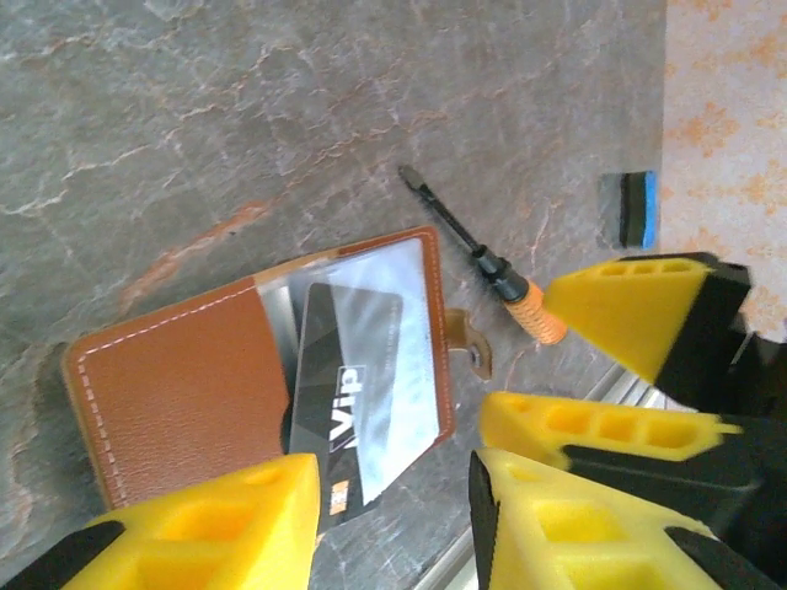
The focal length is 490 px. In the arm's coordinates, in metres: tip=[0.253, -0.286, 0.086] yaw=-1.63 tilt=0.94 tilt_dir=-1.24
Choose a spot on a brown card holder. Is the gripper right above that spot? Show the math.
Brown card holder: pixel (178, 393)
Where the gripper would land: (219, 405)
Gap right in the picture: about -0.010 m
Gap up in the picture: about 0.006 m
Picture right, in the arm's axes = (cos(yaw), sin(yaw)) = (cos(-1.63), sin(-1.63)) = (-0.059, -0.998)
Picture up, in the arm's axes = (-sin(yaw), cos(yaw)) = (0.998, -0.059)
Move = gap right * picture right + gap up * picture up = -0.010 * (-0.059, -0.998) + 0.006 * (0.998, -0.059) = (0.007, 0.010) m
Goal = tip + move = (0.253, -0.286) + (0.007, 0.010) = (0.260, -0.276) m
Distance to move = sqrt(0.007^2 + 0.010^2) = 0.012 m
Lined up (within 0.02 m)? 0.012 < 0.02, so yes
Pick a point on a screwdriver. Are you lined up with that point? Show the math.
Screwdriver: pixel (520, 294)
Where the gripper would land: (219, 405)
Gap right in the picture: about 0.179 m
Gap up in the picture: about 0.011 m
Picture right, in the arm's axes = (cos(yaw), sin(yaw)) = (cos(-1.63), sin(-1.63)) = (-0.059, -0.998)
Picture up, in the arm's axes = (-sin(yaw), cos(yaw)) = (0.998, -0.059)
Move = gap right * picture right + gap up * picture up = 0.179 * (-0.059, -0.998) + 0.011 * (0.998, -0.059) = (0.000, -0.179) m
Goal = tip + move = (0.253, -0.286) + (0.000, -0.179) = (0.253, -0.465) m
Distance to move = sqrt(0.000^2 + (-0.179)^2) = 0.179 m
Lined up (within 0.02 m)? 0.179 >= 0.02, so no
